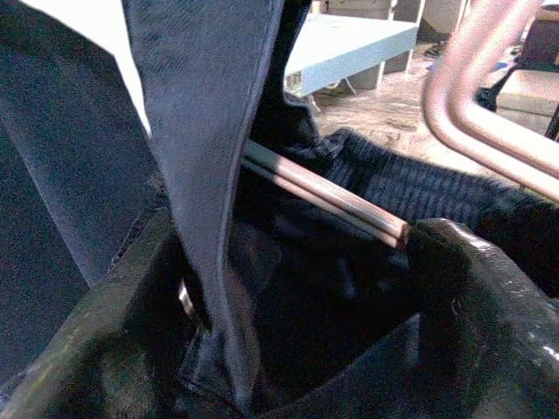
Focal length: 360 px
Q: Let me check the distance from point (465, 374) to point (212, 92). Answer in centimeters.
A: It's about 7.2 centimeters.
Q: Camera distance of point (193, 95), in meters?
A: It's roughly 0.068 meters from the lens.
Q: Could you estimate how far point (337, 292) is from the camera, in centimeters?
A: Close to 11.3 centimeters.
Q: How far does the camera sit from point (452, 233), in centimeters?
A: 8.1 centimeters from the camera.
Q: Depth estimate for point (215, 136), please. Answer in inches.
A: 2.6 inches from the camera.
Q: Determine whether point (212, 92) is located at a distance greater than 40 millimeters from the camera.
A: Yep
